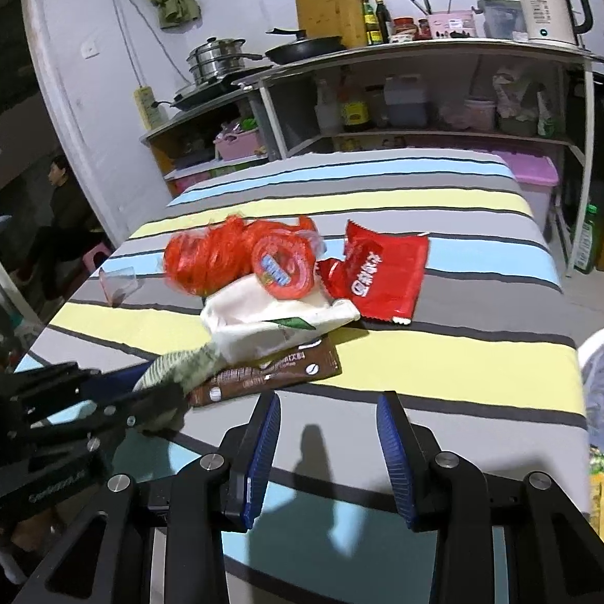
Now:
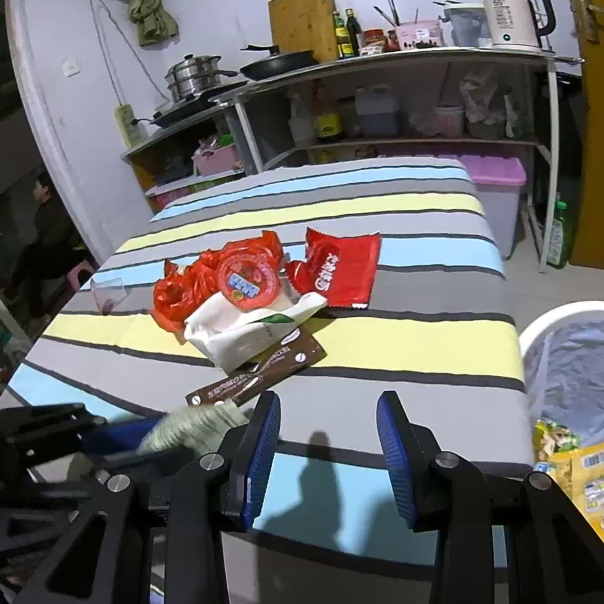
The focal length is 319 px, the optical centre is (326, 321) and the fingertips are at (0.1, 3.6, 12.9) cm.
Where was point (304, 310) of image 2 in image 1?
[329, 320]
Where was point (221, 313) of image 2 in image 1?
[246, 299]
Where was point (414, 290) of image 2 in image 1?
[470, 301]
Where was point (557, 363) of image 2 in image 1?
[598, 383]
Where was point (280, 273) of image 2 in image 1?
[314, 269]
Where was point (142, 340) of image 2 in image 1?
[152, 340]
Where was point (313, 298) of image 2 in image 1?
[345, 308]
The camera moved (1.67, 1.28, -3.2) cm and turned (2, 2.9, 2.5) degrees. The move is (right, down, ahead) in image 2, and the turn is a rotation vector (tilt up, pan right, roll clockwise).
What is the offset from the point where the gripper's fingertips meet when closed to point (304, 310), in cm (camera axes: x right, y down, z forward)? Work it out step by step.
In image 1: (329, 320)
Lens distortion: small
With the camera's turn undone = (329, 320) rotated by (-2, -2.9, -2.5) degrees = (313, 331)
Disparity in y = 331 - 310 = 21 px
Pixels from centre = 331 - 321 = 10 px
Depth = (focal length · move down - pixels from centre · move ahead) / disparity = (319 · 1.28 - 10 · (-3.2)) / 21 = (408.32 - (-32)) / 21 = 440.32 / 21 = 21.0 cm
Right of the camera = (x - centre x) · depth / focal length = (304 - 326) · 21.0 / 319 = -1.4 cm
Down from the camera = (y - centre y) · depth / focal length = (310 - 321) · 21.0 / 319 = -0.7 cm
From the fingertips = (right, down, depth) - fingertips = (-1.4, -0.7, 21.0) - (0.1, 3.6, 12.9) = (-1.5, -4.3, 8.1) cm
Between the fingers? no
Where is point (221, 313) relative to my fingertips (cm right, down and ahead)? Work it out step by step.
In image 1: (246, 299)
Lens distortion: small
With the camera's turn undone = (246, 299) rotated by (-2, -2.9, -2.5) degrees = (228, 314)
Disparity in x = 228 - 221 = 7 px, too small to triangulate
Depth by eye ≈ 21.7 cm
Right of the camera ≈ -7.4 cm
Down from the camera ≈ -0.5 cm
From the fingertips = (right, down, depth) - fingertips = (-7.4, -0.5, 21.7) - (0.1, 3.6, 12.9) = (-7.5, -4.1, 8.8) cm
Between the fingers? no
